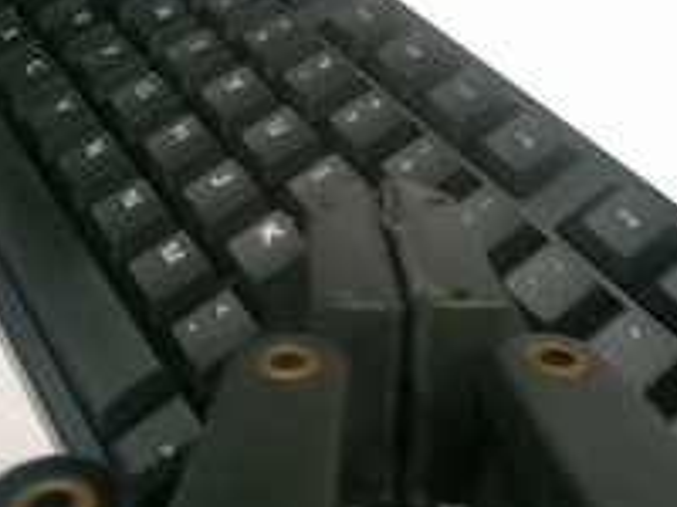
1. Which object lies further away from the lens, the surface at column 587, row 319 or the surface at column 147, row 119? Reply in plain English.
Of the surface at column 587, row 319 and the surface at column 147, row 119, the more remote from the camera is the surface at column 147, row 119.
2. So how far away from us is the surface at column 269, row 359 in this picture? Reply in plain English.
Looking through the camera, the surface at column 269, row 359 is about 0.073 metres away.
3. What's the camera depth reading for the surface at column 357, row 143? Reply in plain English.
From the lens, the surface at column 357, row 143 is about 0.166 metres away.
